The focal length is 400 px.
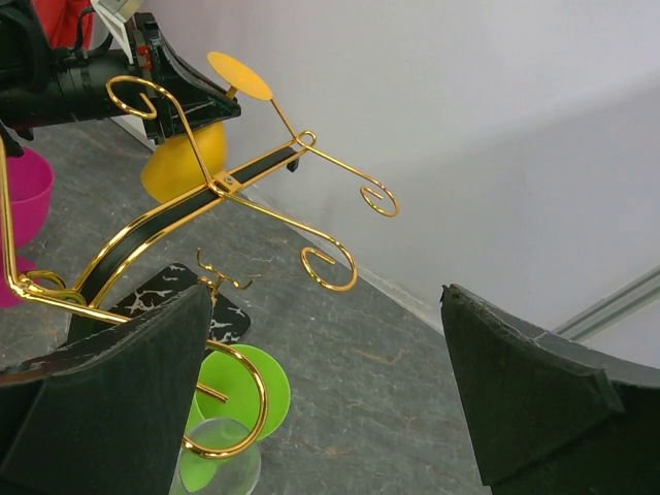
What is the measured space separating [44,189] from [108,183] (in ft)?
0.824

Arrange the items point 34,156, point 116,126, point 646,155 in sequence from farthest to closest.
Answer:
point 116,126 → point 646,155 → point 34,156

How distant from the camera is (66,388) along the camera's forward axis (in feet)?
0.219

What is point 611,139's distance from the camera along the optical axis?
544mm

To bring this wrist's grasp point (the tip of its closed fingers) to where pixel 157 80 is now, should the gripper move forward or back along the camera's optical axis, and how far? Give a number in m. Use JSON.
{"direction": "forward", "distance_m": 0.205}

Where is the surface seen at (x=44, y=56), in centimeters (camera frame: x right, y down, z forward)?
(-22.0, -14.9, 30.9)

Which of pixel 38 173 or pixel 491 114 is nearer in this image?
pixel 38 173

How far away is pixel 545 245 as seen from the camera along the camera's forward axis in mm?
654

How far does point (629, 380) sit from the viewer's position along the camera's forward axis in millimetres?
62

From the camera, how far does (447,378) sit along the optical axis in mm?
709

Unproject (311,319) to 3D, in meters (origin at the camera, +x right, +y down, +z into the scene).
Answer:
(-0.028, 0.112, 0.645)

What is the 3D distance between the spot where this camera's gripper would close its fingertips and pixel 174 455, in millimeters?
70

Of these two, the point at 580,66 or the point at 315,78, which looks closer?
the point at 580,66

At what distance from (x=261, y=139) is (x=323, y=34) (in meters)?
0.201

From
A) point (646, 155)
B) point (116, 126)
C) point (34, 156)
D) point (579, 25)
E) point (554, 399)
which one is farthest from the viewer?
point (116, 126)

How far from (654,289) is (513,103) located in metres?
0.368

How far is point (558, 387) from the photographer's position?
0.243ft

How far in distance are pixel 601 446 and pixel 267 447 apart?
18.79 inches

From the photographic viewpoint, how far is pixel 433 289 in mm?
764

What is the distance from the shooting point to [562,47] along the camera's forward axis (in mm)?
504

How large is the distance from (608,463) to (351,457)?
516 mm

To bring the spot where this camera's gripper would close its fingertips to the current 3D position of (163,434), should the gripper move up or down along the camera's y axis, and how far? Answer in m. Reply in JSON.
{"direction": "down", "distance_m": 0.032}

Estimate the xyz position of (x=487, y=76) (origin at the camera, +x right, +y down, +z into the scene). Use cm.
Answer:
(21.4, -23.4, 54.4)

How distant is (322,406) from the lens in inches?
21.62

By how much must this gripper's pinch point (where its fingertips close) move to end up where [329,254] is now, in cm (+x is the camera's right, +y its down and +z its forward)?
(0.1, -0.7, 62.5)

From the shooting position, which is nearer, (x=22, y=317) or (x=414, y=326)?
(x=22, y=317)

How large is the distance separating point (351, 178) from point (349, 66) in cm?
17.7
